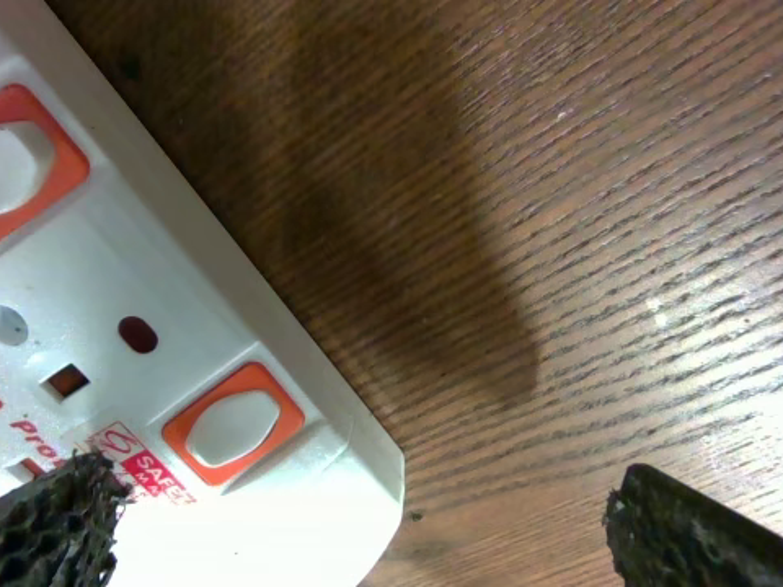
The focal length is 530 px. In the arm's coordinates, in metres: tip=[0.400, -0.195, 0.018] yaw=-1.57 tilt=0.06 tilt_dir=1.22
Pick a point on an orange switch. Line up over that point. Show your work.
Orange switch: at (230, 428)
Spot straight below the gripper: (370, 456)
Gap right in the image: about -0.024 m
Gap up in the image: about 0.011 m
Image right, in the arm's axes = (cos(yaw), sin(yaw)) = (cos(-1.57), sin(-1.57)) = (0.001, -1.000)
Image up, in the arm's axes = (-sin(yaw), cos(yaw)) = (1.000, 0.001)
Move = gap right * image right + gap up * image up = -0.024 * (0.001, -1.000) + 0.011 * (1.000, 0.001) = (0.011, 0.024) m
Target = tip + move = (0.400, -0.195) + (0.011, 0.024) = (0.411, -0.171) m
Length of the move = sqrt(0.011^2 + 0.024^2) = 0.026 m
Lined up already (within 0.02 m)? 0.026 >= 0.02, so no
